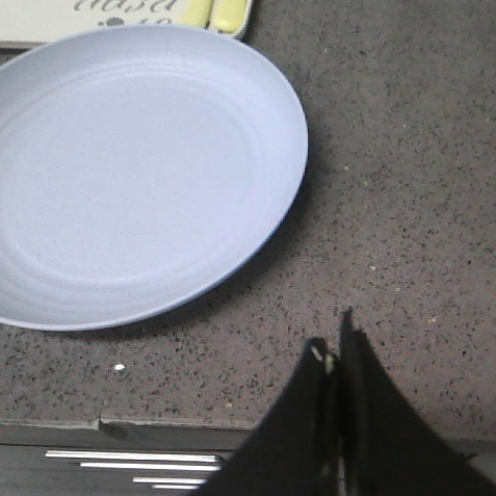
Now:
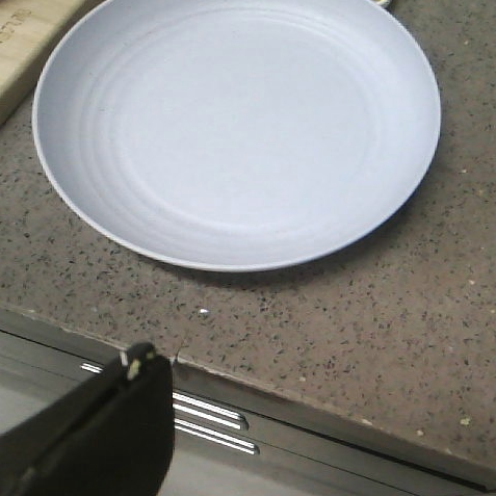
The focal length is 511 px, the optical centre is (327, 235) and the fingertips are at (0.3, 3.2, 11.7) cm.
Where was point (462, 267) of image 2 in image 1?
[361, 257]
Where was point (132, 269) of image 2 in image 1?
[40, 346]
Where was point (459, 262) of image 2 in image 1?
[358, 253]
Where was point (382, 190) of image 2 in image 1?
[270, 205]
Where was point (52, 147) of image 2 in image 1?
out of view
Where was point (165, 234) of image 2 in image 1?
[65, 304]
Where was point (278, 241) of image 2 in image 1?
[179, 280]
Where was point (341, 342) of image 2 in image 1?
[260, 359]
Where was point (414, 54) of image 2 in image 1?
[272, 74]
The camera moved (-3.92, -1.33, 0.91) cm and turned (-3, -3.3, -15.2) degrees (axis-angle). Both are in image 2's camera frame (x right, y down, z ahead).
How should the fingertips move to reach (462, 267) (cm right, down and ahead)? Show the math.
Same point in image 1: (361, 257)
Lens distortion: small
With the camera's turn undone = (361, 257) rotated by (3, 3.3, 15.2) degrees = (387, 243)
Parallax in x = 387 - 462 = -75 px
Pixels from centre = 387 - 327 = 60 px
Depth = (focal length · move right - pixels from centre · move ahead) / parallax = (511 · (-3.92) - 60 · 0.91) / (-75) = (-2003.12 - 54.6) / (-75) = -2057.72 / (-75) = 27.4 cm
Right of the camera = (x - centre x) · depth / focal length = (462 - 327) · 27.4 / 511 = 7.2 cm
Down from the camera = (y - centre y) · depth / focal length = (267 - 235) · 27.4 / 511 = 1.7 cm
Offset = (right, down, depth) - fingertips = (7.2, 1.7, 27.4) - (0.3, 3.2, 11.7) = (6.9, -1.5, 15.7) cm
Between the fingers? no
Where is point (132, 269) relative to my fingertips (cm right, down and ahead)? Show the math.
Same point in image 1: (40, 346)
Lens distortion: small
With the camera's turn undone = (40, 346) rotated by (3, 3.3, 15.2) degrees = (64, 244)
Parallax in x = 64 - 132 = -68 px
Pixels from centre = 64 - 327 = -263 px
Depth = (focal length · move right - pixels from centre · move ahead) / parallax = (511 · (-3.92) - (-263) · 0.91) / (-68) = (-2003.12 - (-239.33)) / (-68) = -1763.79 / (-68) = 25.9 cm
Right of the camera = (x - centre x) · depth / focal length = (132 - 327) · 25.9 / 511 = -9.9 cm
Down from the camera = (y - centre y) · depth / focal length = (269 - 235) · 25.9 / 511 = 1.7 cm
Offset = (right, down, depth) - fingertips = (-9.9, 1.7, 25.9) - (0.3, 3.2, 11.7) = (-10.2, -1.5, 14.2) cm
Between the fingers? no
